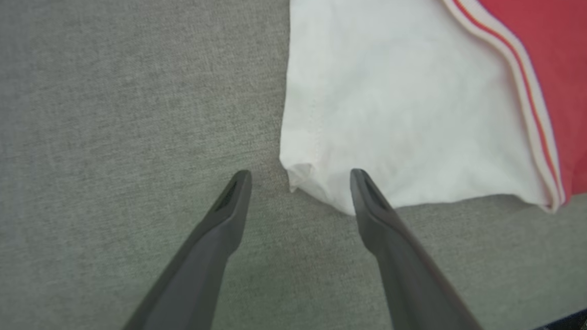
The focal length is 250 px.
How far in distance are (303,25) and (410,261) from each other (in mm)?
105

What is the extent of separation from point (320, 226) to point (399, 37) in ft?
0.312

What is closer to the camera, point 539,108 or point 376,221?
point 376,221

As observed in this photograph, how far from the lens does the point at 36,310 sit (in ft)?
0.358

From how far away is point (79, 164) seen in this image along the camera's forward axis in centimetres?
11.0

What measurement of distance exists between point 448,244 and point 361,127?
71mm

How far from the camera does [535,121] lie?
0.372ft

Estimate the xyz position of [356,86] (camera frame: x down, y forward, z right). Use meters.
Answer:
(-0.036, 0.112, 0.028)

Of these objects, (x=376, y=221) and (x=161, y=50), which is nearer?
(x=376, y=221)

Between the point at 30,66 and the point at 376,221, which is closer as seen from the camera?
the point at 376,221

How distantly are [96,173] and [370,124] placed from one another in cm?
12.6

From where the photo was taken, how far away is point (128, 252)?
111 mm

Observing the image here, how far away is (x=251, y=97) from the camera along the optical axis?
0.372ft

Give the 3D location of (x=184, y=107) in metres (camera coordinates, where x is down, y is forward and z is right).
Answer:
(-0.027, 0.112, -0.050)

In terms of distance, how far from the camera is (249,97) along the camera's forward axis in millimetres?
113

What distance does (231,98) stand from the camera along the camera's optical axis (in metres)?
0.113

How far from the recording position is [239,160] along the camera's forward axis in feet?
0.370

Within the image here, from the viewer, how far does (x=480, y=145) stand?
11.5 centimetres

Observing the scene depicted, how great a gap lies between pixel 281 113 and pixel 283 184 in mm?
33

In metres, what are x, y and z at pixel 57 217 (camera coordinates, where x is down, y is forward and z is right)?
(0.024, 0.109, -0.108)

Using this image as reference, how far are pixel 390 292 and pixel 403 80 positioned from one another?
0.293 ft
